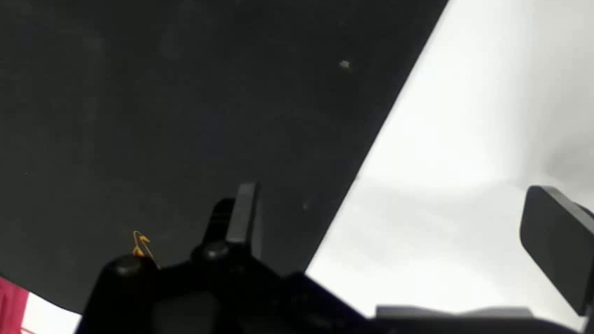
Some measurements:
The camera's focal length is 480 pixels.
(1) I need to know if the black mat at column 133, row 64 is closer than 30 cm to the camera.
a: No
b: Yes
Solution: b
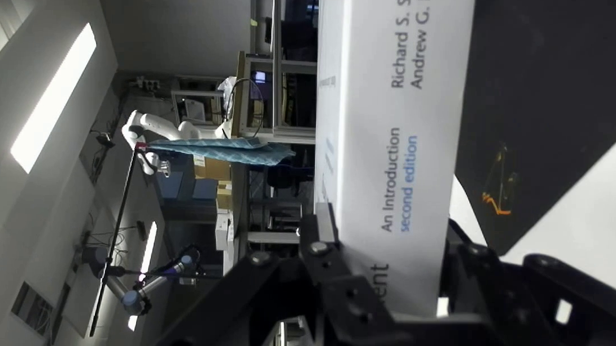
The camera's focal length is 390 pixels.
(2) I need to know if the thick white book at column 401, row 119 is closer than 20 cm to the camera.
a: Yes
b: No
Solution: a
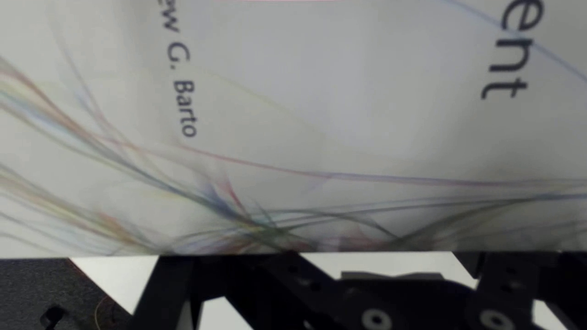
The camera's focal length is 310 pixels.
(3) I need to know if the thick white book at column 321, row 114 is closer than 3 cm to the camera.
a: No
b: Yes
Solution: a
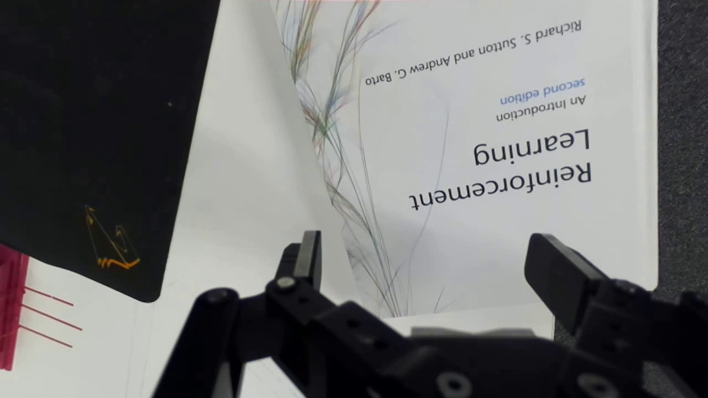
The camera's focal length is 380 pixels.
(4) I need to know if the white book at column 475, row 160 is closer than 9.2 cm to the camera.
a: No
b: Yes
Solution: a
